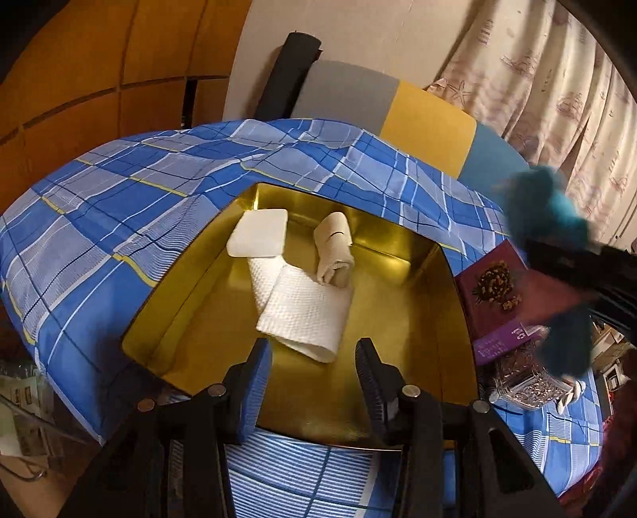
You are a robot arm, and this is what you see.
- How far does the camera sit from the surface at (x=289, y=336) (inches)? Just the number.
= 7.5
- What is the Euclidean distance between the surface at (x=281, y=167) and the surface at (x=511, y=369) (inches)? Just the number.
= 20.5
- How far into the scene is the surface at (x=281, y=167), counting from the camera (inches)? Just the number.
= 18.5
